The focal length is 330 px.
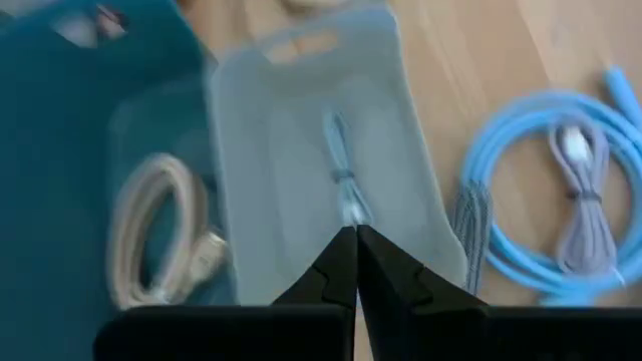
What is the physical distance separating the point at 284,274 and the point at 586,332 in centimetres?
24.6

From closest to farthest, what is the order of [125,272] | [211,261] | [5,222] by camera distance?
1. [211,261]
2. [5,222]
3. [125,272]

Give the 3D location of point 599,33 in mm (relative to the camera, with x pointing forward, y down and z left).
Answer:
(250, -116, -214)

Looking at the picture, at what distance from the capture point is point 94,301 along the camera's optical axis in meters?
0.292

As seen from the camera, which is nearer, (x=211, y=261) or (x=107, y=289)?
(x=211, y=261)

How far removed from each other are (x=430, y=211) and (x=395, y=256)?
185 millimetres

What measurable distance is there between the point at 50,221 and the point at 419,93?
33.8cm

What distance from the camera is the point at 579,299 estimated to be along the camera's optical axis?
0.699ft

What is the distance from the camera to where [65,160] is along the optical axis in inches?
11.77

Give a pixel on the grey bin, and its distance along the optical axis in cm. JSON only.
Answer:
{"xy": [291, 201], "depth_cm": 28.5}

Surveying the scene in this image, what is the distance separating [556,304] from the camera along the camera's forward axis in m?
0.216

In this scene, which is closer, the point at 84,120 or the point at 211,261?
the point at 211,261

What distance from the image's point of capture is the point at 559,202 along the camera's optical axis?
236mm

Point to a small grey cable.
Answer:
(341,181)

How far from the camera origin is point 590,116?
0.228 m

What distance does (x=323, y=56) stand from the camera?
0.892ft

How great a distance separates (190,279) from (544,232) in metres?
0.254

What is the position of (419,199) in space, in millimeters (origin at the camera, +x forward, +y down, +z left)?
(256, 12, -76)

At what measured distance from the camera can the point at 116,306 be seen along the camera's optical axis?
1.006 feet
